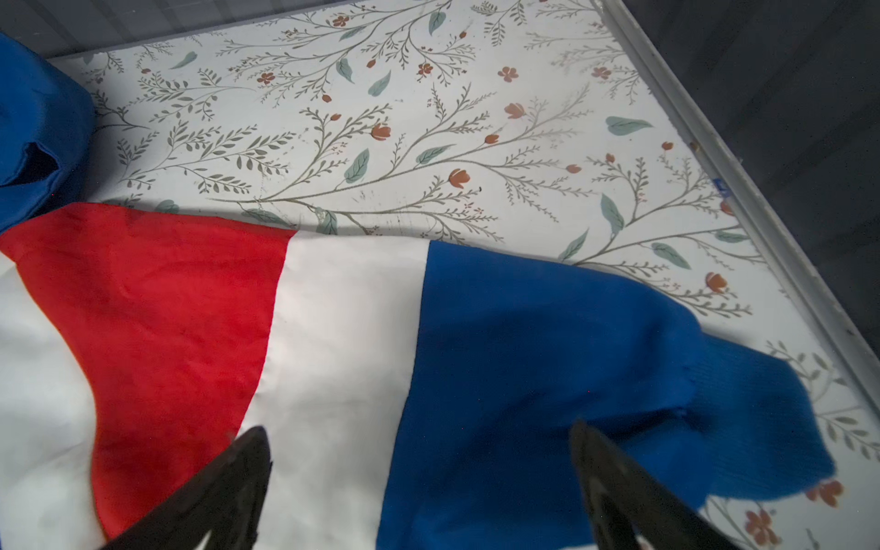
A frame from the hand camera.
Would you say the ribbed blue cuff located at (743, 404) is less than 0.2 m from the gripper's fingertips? Yes
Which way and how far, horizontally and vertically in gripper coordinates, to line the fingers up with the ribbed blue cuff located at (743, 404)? Right by 0.143 m, down by 0.026 m
